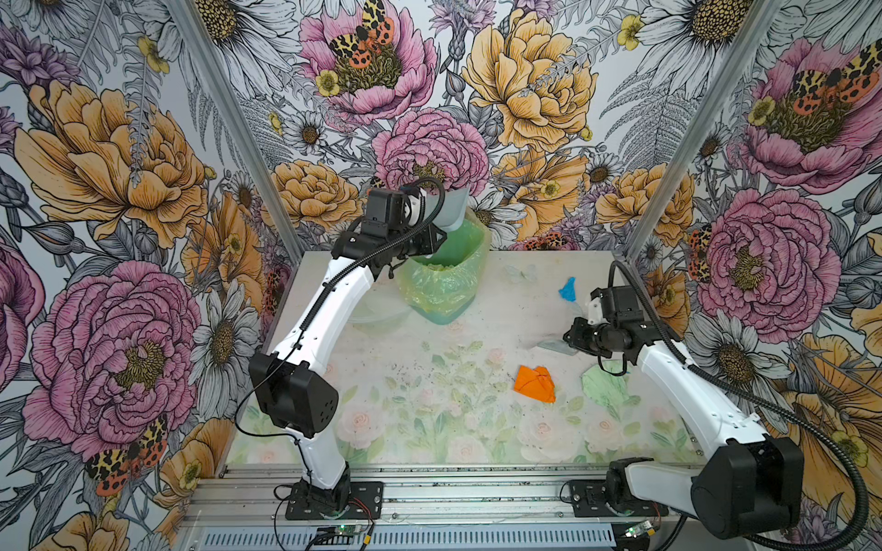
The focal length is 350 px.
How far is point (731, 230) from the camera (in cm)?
84.8
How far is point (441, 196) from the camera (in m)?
0.60
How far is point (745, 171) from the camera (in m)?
0.80
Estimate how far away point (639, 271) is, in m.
1.25
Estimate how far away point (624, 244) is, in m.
1.27
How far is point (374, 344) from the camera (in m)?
1.02
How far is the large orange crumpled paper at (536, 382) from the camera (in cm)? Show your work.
Actual span ≈ 10.4 cm
Edges: (516, 377), (555, 387)
Apparent span = √((555 - 516)² + (387 - 377)²) = 40 px
Distance from the camera = focal length · actual span / apparent span = 350 · 10.4 / 40 = 91.0 cm
